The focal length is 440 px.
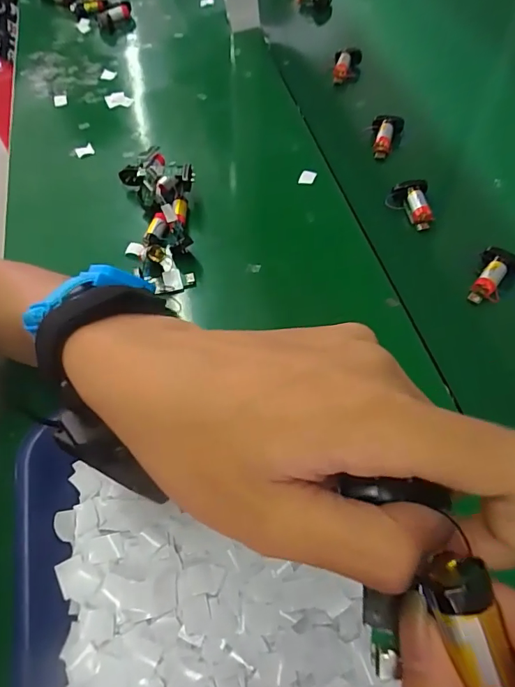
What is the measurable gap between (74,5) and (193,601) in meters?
0.82

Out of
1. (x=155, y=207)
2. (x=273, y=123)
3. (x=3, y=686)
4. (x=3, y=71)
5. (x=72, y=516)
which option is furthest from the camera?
(x=3, y=71)

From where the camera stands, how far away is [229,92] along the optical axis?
1.824ft

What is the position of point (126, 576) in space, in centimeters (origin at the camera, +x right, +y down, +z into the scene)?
(-7.9, 14.1, 26.4)

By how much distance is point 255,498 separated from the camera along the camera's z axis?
120 millimetres

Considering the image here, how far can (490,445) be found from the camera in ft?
0.35

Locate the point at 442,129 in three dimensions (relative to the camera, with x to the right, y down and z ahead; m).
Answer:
(0.373, -0.430, 0.881)

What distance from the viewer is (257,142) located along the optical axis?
1.651 feet

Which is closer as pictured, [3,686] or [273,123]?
[3,686]

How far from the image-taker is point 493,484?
0.341ft

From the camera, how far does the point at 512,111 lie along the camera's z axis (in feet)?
2.62

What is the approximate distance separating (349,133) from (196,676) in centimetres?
84.8

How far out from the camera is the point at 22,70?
606 mm

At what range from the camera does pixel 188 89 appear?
0.57 m

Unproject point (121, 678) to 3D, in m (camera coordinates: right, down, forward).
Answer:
(-0.074, 0.183, 0.238)

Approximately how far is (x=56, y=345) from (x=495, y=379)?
0.80 meters

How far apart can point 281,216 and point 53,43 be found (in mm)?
476

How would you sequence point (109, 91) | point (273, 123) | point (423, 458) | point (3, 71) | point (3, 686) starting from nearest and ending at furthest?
1. point (423, 458)
2. point (3, 686)
3. point (273, 123)
4. point (109, 91)
5. point (3, 71)

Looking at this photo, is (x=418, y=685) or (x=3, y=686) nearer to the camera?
(x=418, y=685)

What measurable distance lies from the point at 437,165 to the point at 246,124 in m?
0.57

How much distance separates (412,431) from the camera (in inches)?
4.24

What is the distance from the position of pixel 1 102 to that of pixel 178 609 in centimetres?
138.6

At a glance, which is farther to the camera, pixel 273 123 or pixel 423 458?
pixel 273 123
